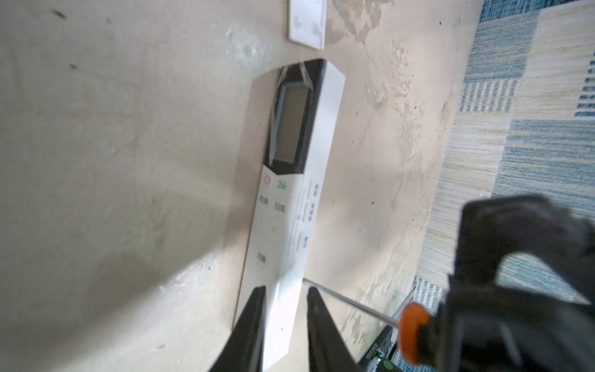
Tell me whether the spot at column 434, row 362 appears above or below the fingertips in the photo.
below
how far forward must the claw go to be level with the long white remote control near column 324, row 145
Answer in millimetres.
about 43 mm
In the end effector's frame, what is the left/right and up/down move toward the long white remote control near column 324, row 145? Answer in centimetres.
right by 2.2 cm; up by 5.4 cm
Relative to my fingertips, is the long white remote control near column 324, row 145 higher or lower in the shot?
higher
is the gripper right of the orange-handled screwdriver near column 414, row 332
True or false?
false
